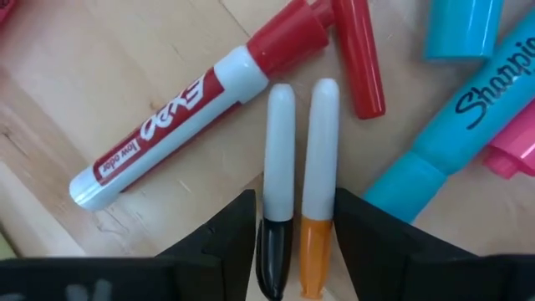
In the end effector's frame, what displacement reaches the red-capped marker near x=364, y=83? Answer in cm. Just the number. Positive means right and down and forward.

[2.1, -4.6, -0.4]

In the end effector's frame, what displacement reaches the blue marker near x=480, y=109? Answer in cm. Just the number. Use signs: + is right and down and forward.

[5.1, -4.0, -1.9]

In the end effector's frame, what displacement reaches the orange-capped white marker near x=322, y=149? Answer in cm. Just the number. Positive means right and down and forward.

[0.8, -2.4, -0.8]

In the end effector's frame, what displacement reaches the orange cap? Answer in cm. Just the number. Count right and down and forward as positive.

[0.7, 1.7, -1.4]

